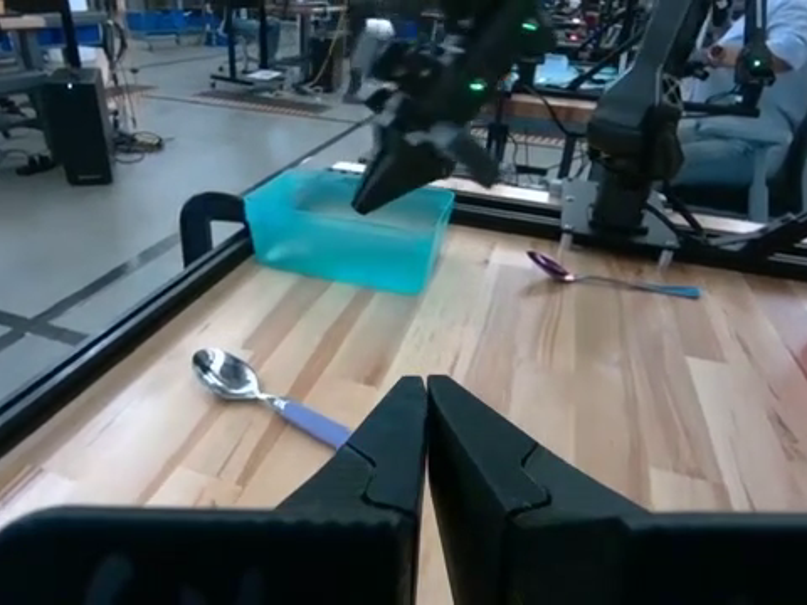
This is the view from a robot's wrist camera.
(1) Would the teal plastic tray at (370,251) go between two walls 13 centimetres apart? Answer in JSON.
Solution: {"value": false}
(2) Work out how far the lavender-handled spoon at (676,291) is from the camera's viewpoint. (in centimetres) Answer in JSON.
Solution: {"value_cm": 54.2}
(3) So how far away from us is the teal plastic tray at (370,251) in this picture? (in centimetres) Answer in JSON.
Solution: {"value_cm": 49.8}
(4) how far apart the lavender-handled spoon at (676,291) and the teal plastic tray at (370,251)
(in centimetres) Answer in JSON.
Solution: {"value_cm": 31.0}
